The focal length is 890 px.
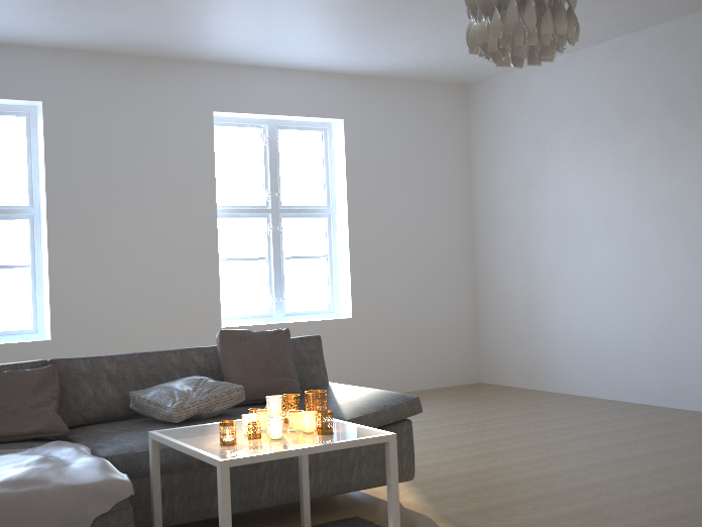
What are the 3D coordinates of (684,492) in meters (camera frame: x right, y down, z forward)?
(1.55, 1.06, 4.16)

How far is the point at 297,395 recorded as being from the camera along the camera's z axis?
3.57 m

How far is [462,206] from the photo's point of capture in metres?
8.33

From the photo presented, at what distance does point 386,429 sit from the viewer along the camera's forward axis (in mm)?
4149

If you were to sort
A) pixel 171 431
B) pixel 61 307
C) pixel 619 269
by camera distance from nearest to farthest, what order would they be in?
pixel 171 431 < pixel 61 307 < pixel 619 269

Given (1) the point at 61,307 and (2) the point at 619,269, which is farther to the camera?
(2) the point at 619,269

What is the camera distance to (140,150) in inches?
266

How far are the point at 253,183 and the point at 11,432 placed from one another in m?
4.03

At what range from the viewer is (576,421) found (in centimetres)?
612

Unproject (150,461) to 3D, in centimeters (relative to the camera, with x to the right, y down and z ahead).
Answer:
(-77, 76, 344)

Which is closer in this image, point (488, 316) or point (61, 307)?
point (61, 307)

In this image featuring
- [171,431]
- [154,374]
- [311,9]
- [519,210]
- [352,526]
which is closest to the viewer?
[171,431]

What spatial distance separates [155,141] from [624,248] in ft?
12.1

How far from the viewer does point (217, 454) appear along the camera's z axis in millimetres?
2951

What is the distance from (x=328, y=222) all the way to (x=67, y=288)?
7.80 feet

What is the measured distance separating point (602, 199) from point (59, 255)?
4.14m

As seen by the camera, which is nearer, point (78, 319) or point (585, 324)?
point (78, 319)

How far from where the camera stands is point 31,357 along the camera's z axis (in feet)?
20.7

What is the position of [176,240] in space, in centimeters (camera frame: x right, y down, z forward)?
(-135, -18, 689)

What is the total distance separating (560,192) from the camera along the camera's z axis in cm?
741

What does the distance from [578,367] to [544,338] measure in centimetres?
44

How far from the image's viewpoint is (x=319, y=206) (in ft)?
25.6

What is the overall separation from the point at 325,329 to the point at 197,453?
178 inches
